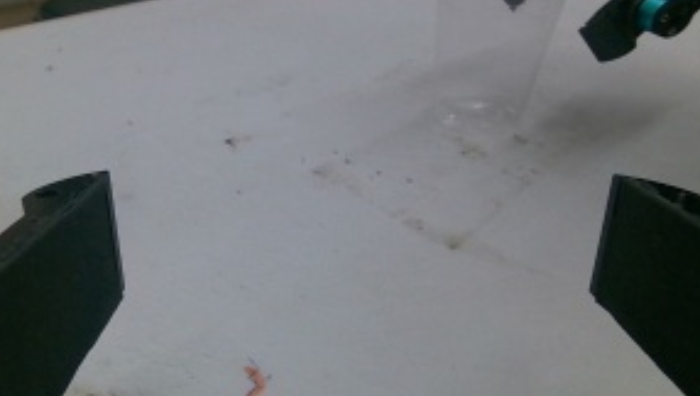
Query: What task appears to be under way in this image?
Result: Possibly approaching a clear container to grasp it
Query: Estimate the distance between the camera and the small orange scrap @ 255,382. Give it in centimeters. Digits only.
Result: 14.9
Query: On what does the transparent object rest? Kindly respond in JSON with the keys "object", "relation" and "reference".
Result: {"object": "transparent container", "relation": "on", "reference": "pale surface"}
Query: How much distance lies between point 640,116 and point 42,328, point to point in centimeters? Digits only.
Result: 32.2
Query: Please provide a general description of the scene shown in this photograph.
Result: The photograph shows a pale, smudged surface viewed between two dark gripper jaws at the left and right edges. A clear, transparent container stands towards the top, and a dark object with a teal band is visible in the upper right corner. Small dark specks and a small orange scrap are scattered on the surface.
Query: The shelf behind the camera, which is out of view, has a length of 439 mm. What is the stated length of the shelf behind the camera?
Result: 439 mm
